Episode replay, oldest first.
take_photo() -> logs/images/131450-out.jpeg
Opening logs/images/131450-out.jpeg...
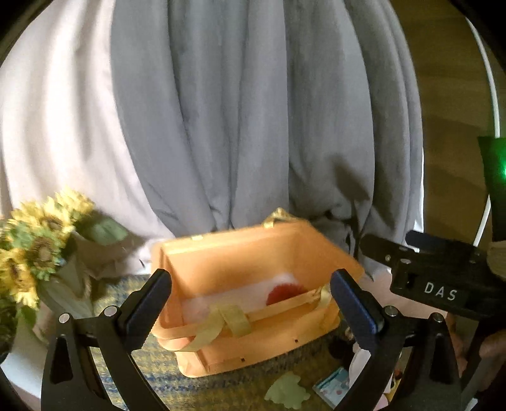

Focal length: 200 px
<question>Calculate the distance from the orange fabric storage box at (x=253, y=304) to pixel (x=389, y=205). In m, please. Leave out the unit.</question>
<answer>0.36</answer>
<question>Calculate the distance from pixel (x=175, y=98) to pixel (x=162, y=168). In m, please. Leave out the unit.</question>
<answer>0.13</answer>
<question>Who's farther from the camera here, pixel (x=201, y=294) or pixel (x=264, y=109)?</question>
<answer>pixel (x=201, y=294)</answer>
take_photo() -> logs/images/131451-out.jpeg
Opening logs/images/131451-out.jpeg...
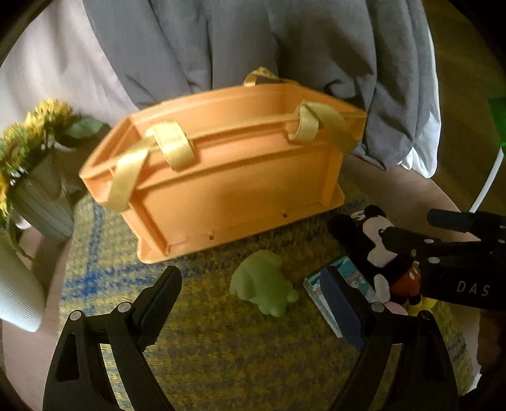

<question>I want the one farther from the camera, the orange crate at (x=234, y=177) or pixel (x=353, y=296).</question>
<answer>orange crate at (x=234, y=177)</answer>
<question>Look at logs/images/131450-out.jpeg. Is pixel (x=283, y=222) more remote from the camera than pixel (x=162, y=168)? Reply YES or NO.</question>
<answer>YES</answer>
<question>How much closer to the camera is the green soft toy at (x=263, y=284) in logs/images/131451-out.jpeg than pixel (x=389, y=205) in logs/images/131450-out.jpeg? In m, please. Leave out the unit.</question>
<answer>0.20</answer>
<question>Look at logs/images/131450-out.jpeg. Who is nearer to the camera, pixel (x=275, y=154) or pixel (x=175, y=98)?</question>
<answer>pixel (x=175, y=98)</answer>
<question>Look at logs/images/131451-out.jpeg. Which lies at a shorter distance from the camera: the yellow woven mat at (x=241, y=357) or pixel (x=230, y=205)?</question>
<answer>yellow woven mat at (x=241, y=357)</answer>
